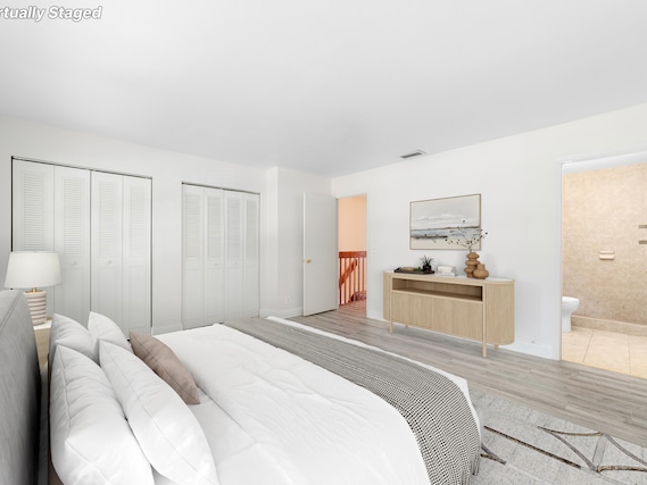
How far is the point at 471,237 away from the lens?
3.97 metres

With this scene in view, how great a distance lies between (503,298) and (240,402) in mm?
3037

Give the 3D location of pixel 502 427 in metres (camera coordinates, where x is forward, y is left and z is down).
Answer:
(2.08, -1.18, 1.22)

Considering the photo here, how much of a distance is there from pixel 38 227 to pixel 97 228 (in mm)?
504

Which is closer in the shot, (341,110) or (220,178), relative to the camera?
(341,110)

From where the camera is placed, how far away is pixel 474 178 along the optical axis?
13.0ft

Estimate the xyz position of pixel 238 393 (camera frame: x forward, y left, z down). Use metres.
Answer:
(1.40, 0.37, 0.65)

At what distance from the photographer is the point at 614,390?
2.60 m

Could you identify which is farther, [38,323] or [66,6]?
[38,323]

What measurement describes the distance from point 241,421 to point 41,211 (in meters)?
3.63

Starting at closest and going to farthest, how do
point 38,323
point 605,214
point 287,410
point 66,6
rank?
point 287,410 < point 66,6 < point 38,323 < point 605,214

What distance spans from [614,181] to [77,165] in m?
7.00

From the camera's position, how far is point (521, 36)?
1.93m

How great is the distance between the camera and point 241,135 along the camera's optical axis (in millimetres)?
3725

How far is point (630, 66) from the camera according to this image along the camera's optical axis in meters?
2.22

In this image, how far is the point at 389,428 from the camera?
122 centimetres

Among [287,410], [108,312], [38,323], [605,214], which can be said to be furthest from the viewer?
[605,214]

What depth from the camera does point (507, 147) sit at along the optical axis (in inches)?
144

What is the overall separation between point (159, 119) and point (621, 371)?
514cm

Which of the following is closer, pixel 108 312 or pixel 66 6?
pixel 66 6

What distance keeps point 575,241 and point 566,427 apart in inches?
150

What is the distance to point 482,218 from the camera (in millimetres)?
3886

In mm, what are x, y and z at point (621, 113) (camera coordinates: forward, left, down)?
(2914, -2787, -1212)
